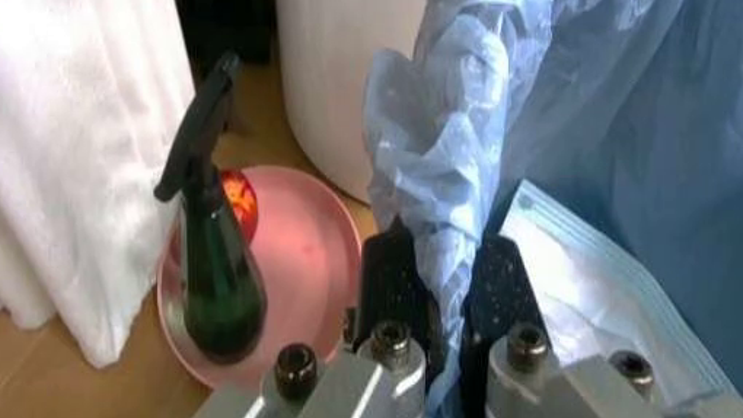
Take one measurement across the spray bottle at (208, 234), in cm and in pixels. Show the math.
Actual span ≈ 21.2 cm
Edge pixels: (194, 96), (222, 362)
Apparent span = √((222 − 194)² + (362 − 96)²) = 267 px
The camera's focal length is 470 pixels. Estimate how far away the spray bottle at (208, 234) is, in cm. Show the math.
Depth = focal length × actual span ÷ apparent span = 470 × 21.2 ÷ 267 = 37.3 cm
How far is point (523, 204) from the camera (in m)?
0.247
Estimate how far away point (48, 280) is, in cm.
36.2
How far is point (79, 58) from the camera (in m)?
0.341
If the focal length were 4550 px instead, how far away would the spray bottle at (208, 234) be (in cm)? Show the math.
Depth = focal length × actual span ÷ apparent span = 4550 × 21.2 ÷ 267 = 361.3 cm
